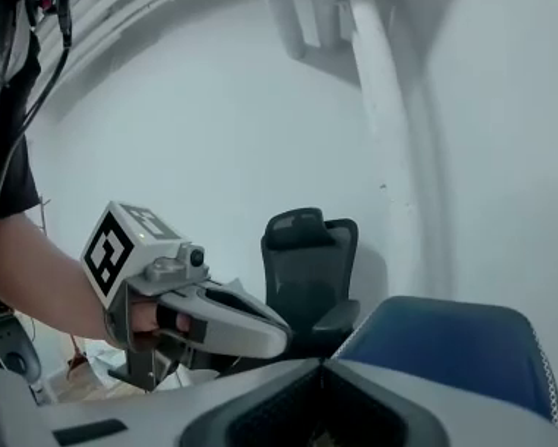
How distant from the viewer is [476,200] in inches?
18.67

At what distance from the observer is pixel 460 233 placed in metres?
0.577

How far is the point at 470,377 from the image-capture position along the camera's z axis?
0.210 m

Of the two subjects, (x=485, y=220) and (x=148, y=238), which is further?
(x=485, y=220)

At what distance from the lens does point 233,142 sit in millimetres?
1335

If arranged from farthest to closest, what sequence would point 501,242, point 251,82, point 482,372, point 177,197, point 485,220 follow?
point 177,197 → point 251,82 → point 485,220 → point 501,242 → point 482,372

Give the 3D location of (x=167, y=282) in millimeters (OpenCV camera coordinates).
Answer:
(-95, 47, 177)

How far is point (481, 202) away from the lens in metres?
0.453

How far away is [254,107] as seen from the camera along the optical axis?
129.1 centimetres

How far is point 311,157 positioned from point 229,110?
0.609m

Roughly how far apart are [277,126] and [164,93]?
965 mm

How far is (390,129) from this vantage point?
0.583 metres

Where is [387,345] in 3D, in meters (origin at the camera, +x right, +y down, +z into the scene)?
(0.204, 0.232, 0.350)

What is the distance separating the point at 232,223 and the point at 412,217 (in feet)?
3.368

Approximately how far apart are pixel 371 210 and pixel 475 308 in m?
0.893

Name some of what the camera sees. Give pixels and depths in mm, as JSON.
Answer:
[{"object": "backrest", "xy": [454, 346], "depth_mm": 254}]

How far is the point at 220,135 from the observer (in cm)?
136.2

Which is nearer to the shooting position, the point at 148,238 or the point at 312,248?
the point at 148,238
